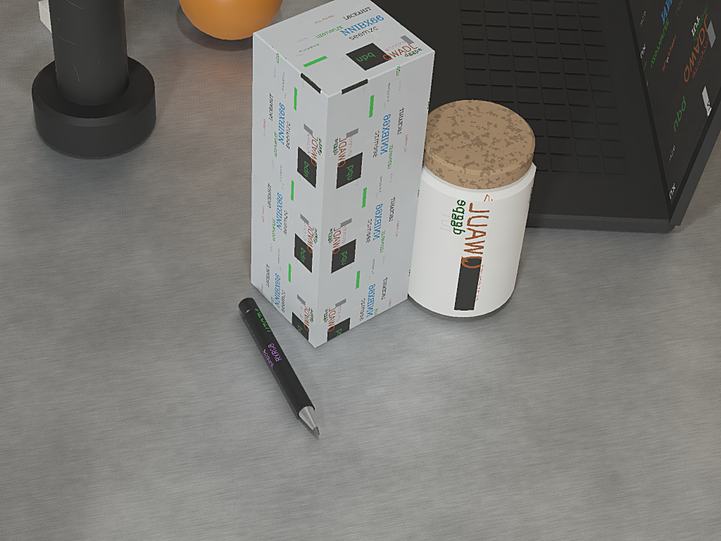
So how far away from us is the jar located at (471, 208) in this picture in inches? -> Approximately 35.8 inches.
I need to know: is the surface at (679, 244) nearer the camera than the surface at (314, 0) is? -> Yes
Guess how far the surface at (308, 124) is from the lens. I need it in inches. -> About 33.3 inches.
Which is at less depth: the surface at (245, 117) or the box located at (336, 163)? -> The box located at (336, 163), I think.
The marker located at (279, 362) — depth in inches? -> I'd say 36.8 inches.
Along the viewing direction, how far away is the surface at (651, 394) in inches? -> Roughly 37.3 inches.
